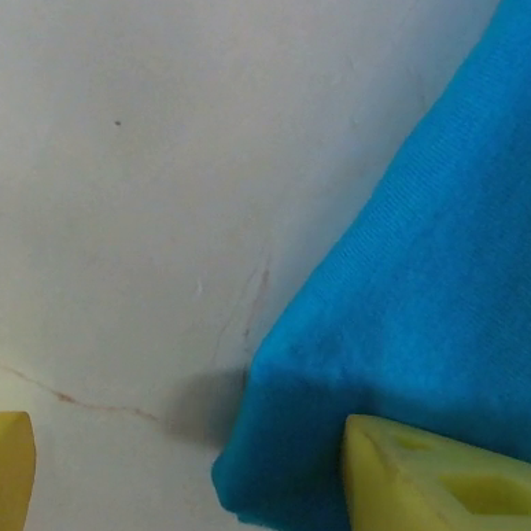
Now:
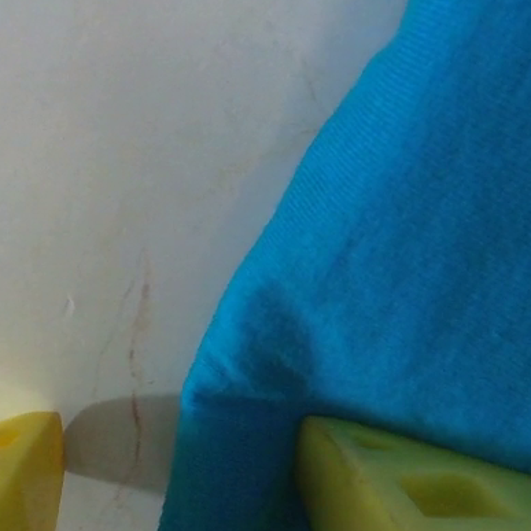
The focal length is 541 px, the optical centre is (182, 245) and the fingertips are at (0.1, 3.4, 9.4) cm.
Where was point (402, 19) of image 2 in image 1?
[488, 29]
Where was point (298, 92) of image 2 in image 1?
[407, 97]
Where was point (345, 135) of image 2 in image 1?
[438, 126]
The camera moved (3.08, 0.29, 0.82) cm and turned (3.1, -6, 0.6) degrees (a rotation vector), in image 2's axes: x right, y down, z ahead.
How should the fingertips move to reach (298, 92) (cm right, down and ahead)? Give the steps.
Same point in image 1: (407, 97)
Lens distortion: small
Without the rotation = (407, 97) rotated by (-3.1, 6, -0.6) degrees = (472, 119)
Disparity in x = 472 − 298 = 174 px
Pixels from centre = 472 − 182 = 290 px
Depth = (focal length × move right − pixels from centre × move ahead) / disparity = (541 × 3.08 − 290 × 0.82) / 174 = (1666.28 − 237.8) / 174 = 1428.48 / 174 = 8.2 cm
Right of the camera = (x − centre x) × depth / focal length = (298 − 182) × 8.2 / 541 = 1.8 cm
Down from the camera = (y − centre y) × depth / focal length = (92 − 245) × 8.2 / 541 = -2.3 cm
From the fingertips = (right, down, depth) − fingertips = (1.8, -2.3, 8.2) − (0.1, 3.4, 9.4) = (1.7, -5.7, -1.2) cm
Between the fingers? no
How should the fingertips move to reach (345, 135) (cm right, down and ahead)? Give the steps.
Same point in image 1: (438, 126)
Lens distortion: small
Without the rotation = (438, 126) rotated by (-3.1, 6, -0.6) degrees = (507, 147)
Disparity in x = 507 − 345 = 162 px
Pixels from centre = 507 − 182 = 325 px
Depth = (focal length × move right − pixels from centre × move ahead) / disparity = (541 × 3.08 − 325 × 0.82) / 162 = (1666.28 − 266.5) / 162 = 1399.78 / 162 = 8.6 cm
Right of the camera = (x − centre x) × depth / focal length = (345 − 182) × 8.6 / 541 = 2.6 cm
Down from the camera = (y − centre y) × depth / focal length = (135 − 245) × 8.6 / 541 = -1.7 cm
From the fingertips = (right, down, depth) − fingertips = (2.6, -1.7, 8.6) − (0.1, 3.4, 9.4) = (2.5, -5.1, -0.8) cm
Between the fingers? no
